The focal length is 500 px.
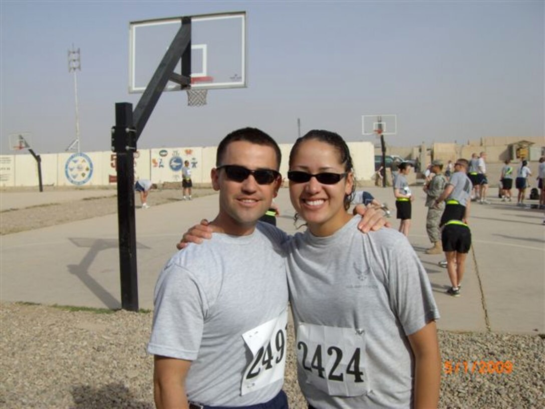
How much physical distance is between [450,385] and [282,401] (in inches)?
91.4

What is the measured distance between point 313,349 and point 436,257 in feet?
24.2

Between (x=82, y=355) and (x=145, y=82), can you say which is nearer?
(x=82, y=355)

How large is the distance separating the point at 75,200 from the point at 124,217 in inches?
762

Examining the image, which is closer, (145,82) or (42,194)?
(145,82)

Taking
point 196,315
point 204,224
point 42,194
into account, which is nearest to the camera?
point 196,315

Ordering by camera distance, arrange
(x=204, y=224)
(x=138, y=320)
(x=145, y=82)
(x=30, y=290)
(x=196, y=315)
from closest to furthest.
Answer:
(x=196, y=315)
(x=204, y=224)
(x=138, y=320)
(x=30, y=290)
(x=145, y=82)

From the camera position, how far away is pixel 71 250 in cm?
1034

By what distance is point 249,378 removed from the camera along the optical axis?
6.38 feet

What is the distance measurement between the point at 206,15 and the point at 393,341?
6.55 m

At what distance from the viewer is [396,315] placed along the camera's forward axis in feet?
6.25

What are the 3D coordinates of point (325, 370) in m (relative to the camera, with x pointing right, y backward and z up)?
(0.22, -2.01, -0.67)

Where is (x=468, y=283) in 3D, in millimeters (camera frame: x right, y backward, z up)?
(2780, -7098, -1129)

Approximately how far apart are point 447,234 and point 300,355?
4923 millimetres

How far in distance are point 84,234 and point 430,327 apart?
39.5 ft

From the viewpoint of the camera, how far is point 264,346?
1.98 m

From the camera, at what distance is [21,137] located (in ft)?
115

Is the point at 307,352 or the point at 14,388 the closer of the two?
the point at 307,352

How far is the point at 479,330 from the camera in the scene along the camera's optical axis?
17.0ft

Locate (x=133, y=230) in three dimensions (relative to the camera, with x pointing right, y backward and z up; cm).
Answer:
(-165, -591, -31)

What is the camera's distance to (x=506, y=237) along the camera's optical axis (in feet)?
35.8

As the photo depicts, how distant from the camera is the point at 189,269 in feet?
5.85

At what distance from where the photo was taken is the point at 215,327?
1.85 m
